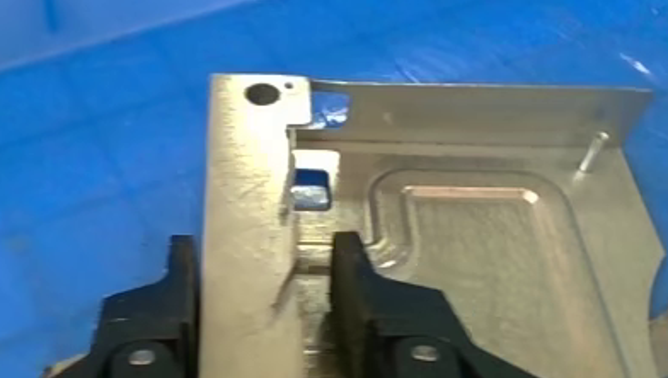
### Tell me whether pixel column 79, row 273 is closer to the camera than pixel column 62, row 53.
yes

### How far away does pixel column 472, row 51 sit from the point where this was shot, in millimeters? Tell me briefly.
Around 319 mm.

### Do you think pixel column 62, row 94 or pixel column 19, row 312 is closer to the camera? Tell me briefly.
Closer: pixel column 19, row 312

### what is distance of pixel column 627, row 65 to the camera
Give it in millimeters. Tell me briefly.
325 mm, roughly.

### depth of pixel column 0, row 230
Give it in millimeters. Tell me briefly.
It's roughly 226 mm from the lens.

